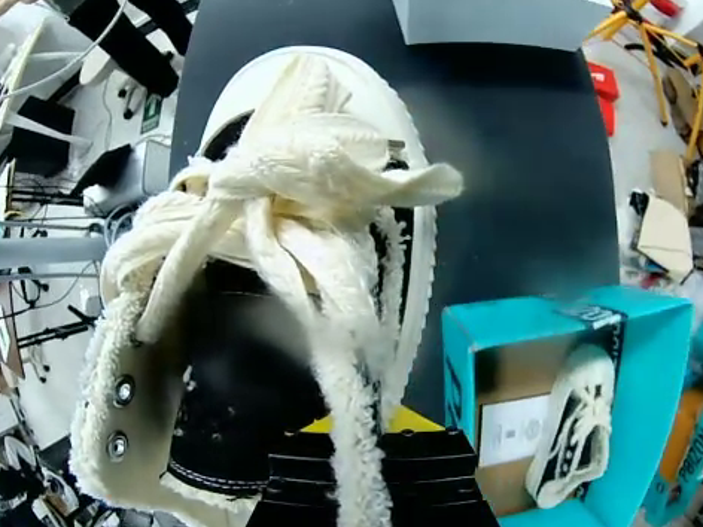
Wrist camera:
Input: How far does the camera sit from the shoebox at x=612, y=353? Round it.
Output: 0.32 m
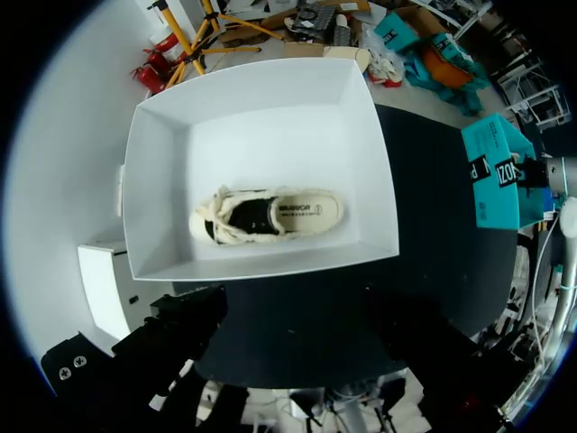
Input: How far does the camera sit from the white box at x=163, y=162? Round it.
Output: 0.31 m
